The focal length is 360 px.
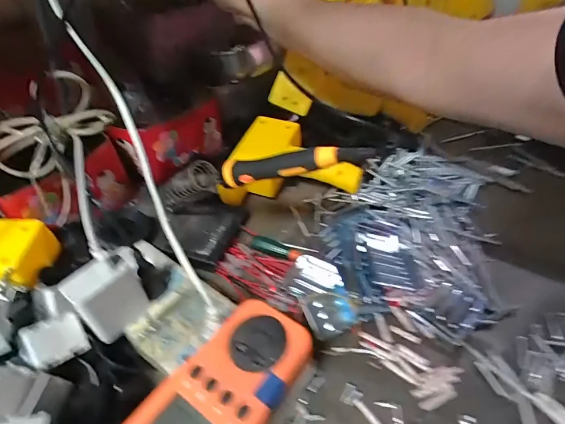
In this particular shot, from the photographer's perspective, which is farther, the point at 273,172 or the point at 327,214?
the point at 327,214

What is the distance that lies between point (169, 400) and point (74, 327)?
10.9 cm

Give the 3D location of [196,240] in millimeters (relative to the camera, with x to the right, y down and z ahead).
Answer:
(-95, 32, 396)

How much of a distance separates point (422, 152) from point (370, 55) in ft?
0.629

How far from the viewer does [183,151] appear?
482 millimetres

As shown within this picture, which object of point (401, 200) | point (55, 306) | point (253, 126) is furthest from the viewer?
point (253, 126)

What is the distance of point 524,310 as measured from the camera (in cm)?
32.1

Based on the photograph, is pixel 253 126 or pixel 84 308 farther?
pixel 253 126

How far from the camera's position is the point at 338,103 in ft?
1.693

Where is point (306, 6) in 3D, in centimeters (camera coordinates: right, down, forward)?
(2.5, -21.1, 36.8)

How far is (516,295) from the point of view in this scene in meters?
0.334

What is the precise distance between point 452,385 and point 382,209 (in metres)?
0.194

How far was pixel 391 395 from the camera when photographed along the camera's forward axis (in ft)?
0.918

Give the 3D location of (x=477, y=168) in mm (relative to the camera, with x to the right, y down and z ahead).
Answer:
(262, -59, 480)

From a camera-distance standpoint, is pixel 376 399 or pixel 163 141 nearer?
pixel 376 399

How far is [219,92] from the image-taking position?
1.706 ft

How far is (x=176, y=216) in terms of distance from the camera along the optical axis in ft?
1.354

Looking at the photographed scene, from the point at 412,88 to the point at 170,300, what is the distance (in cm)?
29.7

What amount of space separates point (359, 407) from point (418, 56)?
0.307 metres

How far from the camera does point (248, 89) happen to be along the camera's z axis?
527 mm

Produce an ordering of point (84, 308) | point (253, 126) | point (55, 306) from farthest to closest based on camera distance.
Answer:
point (253, 126), point (55, 306), point (84, 308)

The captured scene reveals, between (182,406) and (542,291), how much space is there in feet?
1.083

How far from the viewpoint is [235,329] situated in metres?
0.256
